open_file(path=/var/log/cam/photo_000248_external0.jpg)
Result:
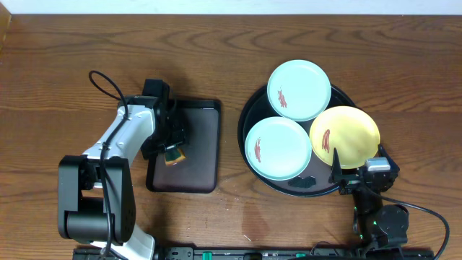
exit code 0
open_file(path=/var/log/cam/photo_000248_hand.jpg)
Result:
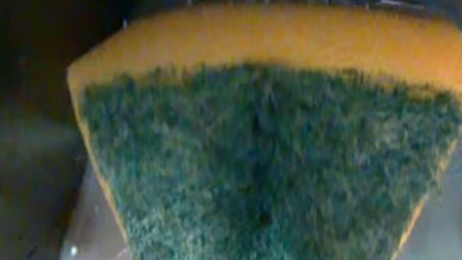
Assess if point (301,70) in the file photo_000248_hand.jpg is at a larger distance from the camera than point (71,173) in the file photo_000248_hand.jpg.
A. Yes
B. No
B. No
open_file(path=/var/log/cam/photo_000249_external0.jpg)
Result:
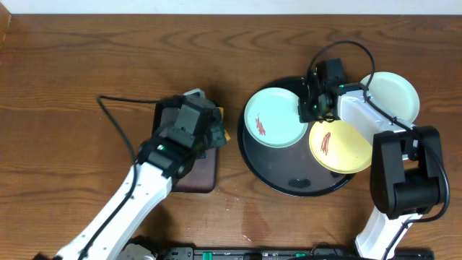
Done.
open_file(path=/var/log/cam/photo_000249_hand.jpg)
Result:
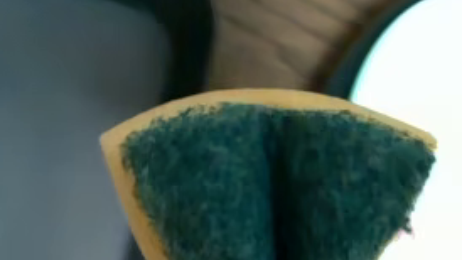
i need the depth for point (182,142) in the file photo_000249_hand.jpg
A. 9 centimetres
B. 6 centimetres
A. 9 centimetres
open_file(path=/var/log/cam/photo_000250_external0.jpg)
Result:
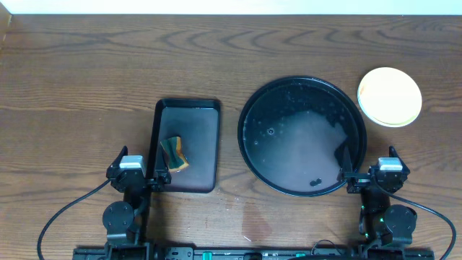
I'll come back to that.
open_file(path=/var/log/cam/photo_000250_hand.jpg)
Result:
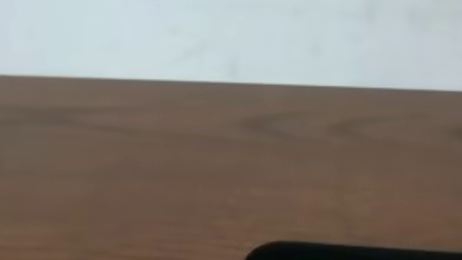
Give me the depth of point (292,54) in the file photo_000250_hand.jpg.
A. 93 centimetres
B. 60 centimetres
B. 60 centimetres
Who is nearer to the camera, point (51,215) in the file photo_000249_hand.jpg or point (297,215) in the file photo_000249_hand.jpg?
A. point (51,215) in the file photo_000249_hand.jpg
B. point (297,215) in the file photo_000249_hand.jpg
B. point (297,215) in the file photo_000249_hand.jpg
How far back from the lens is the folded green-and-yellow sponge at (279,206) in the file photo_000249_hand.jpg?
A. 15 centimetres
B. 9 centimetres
B. 9 centimetres
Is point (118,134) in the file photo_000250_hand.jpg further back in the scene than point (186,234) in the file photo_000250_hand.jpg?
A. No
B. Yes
B. Yes
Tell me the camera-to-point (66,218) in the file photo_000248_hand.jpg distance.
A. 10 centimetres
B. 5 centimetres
A. 10 centimetres
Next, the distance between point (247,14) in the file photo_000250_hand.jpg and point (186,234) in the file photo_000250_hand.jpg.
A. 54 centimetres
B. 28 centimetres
B. 28 centimetres
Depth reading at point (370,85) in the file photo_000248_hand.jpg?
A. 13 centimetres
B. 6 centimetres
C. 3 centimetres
B. 6 centimetres
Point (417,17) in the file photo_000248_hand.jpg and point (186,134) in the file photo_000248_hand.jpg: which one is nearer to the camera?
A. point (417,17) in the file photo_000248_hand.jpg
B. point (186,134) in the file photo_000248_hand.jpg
B. point (186,134) in the file photo_000248_hand.jpg
